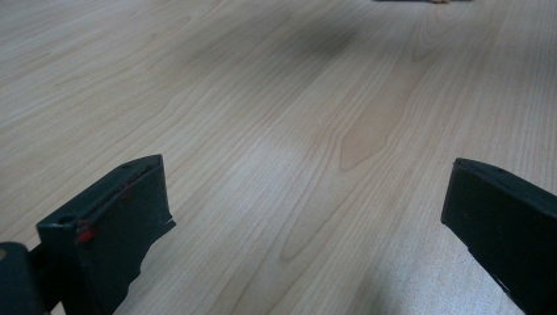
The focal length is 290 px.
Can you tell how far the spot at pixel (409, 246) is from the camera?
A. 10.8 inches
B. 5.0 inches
B. 5.0 inches
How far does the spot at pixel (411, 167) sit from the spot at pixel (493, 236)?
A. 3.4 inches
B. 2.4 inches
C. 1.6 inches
A. 3.4 inches
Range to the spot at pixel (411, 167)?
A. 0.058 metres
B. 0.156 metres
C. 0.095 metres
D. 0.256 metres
B. 0.156 metres
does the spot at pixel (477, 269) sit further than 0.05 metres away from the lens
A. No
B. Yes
B. Yes
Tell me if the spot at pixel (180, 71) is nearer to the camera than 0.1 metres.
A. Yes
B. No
B. No
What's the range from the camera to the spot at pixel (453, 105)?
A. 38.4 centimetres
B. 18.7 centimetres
B. 18.7 centimetres
